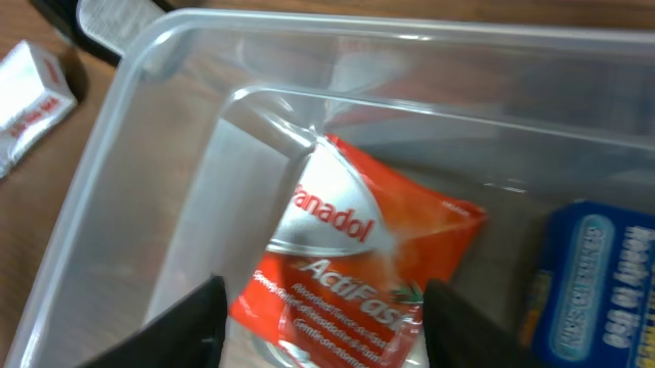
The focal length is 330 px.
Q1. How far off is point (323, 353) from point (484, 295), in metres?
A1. 0.072 m

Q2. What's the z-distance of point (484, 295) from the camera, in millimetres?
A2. 136 mm

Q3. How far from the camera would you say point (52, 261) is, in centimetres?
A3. 8.1 cm

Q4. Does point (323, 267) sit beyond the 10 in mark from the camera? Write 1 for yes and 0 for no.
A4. 0

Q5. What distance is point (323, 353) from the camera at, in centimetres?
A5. 10.8 cm

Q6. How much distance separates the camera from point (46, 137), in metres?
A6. 0.248 m

